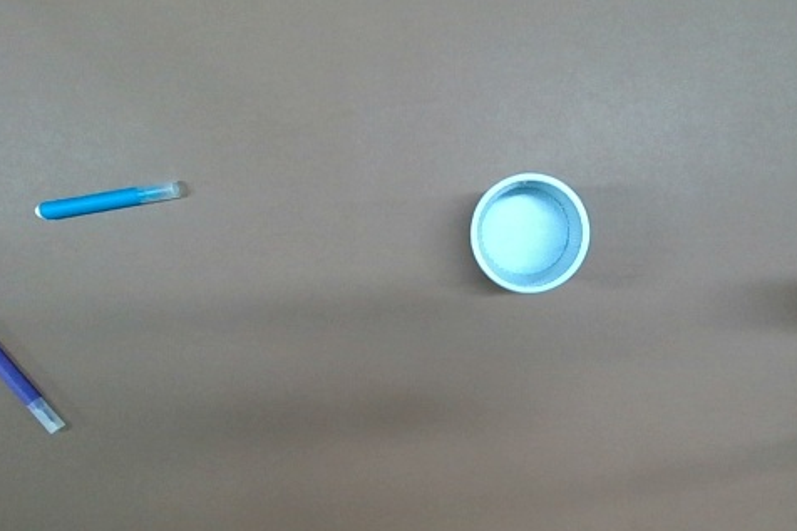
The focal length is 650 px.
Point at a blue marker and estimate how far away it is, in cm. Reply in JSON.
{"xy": [129, 196], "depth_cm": 58.4}
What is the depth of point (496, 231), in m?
0.568
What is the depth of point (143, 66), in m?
0.563
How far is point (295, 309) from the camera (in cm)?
60.9
